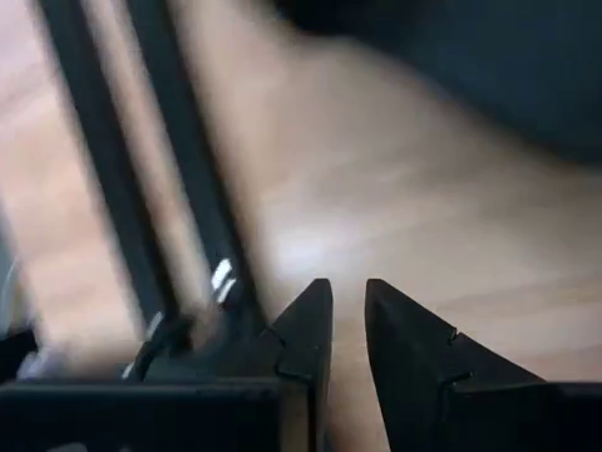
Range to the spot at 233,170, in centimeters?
22.2 centimeters, roughly.
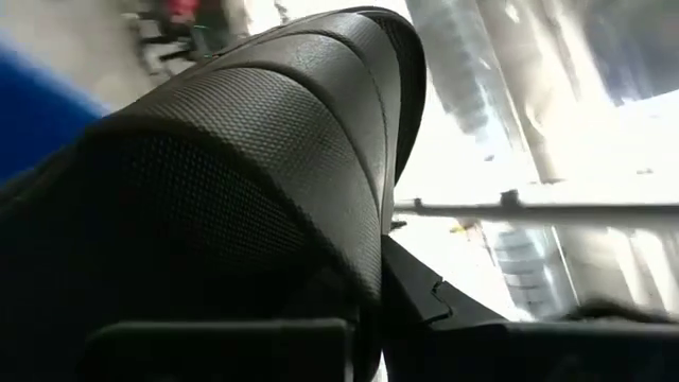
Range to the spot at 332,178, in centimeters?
7.5 centimeters, roughly.
